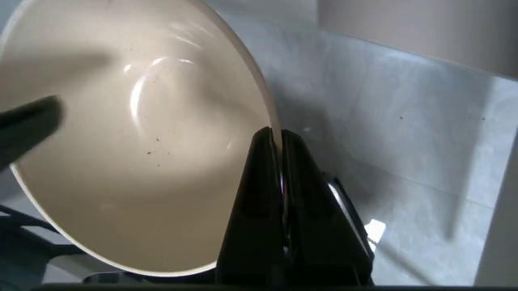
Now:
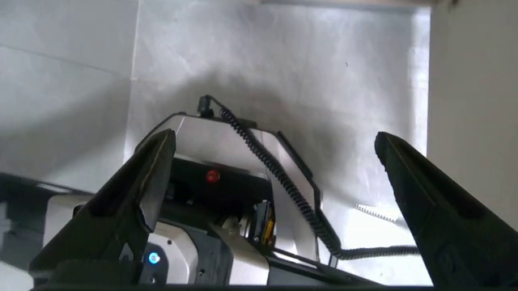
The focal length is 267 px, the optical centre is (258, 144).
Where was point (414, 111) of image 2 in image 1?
[469, 184]
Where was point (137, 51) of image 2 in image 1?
hidden
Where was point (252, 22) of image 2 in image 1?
[297, 49]
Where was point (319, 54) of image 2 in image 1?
[371, 101]
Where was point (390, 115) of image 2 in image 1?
[440, 183]
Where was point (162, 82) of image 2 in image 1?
hidden
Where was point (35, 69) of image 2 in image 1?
hidden
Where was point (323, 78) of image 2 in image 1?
[371, 129]
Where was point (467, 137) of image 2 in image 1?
out of view
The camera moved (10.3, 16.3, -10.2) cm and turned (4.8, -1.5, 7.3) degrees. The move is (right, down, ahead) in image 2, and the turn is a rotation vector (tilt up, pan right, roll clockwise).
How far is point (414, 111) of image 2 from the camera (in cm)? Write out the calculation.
Same point in image 1: (469, 184)
Lens distortion: small
With the camera's turn undone = (469, 184) rotated by (-4.8, 1.5, -7.3) degrees = (488, 180)
Shift in x = 488 - 414 = 74 px
Pixels from centre = 488 - 258 = 230 px
Depth = (focal length * move right - pixels from centre * move ahead) / shift = (267 * 10.3 - 230 * (-10.2)) / 74 = (2750.1 - (-2346)) / 74 = 5096.1 / 74 = 68.9 cm
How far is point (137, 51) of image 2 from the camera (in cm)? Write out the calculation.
Same point in image 1: hidden, so can't triangulate
Estimated depth: about 86.7 cm
